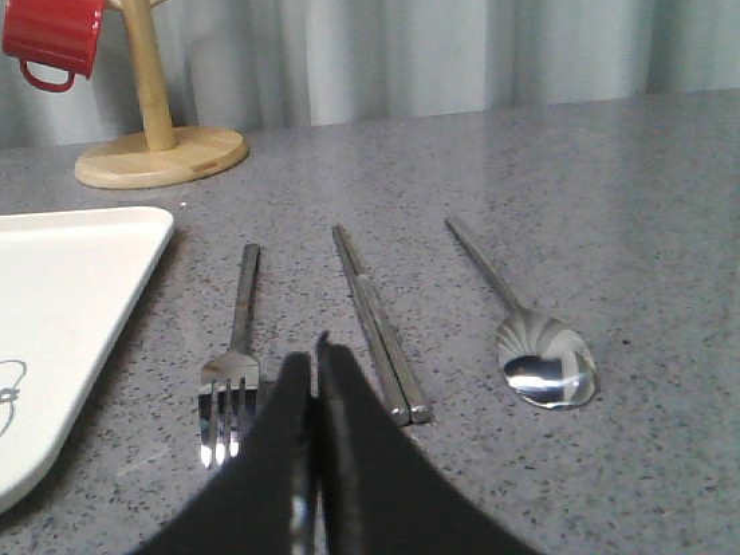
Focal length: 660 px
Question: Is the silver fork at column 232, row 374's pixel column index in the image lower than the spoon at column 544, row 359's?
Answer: Yes.

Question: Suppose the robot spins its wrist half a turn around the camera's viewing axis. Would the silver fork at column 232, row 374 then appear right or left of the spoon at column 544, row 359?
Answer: Right.

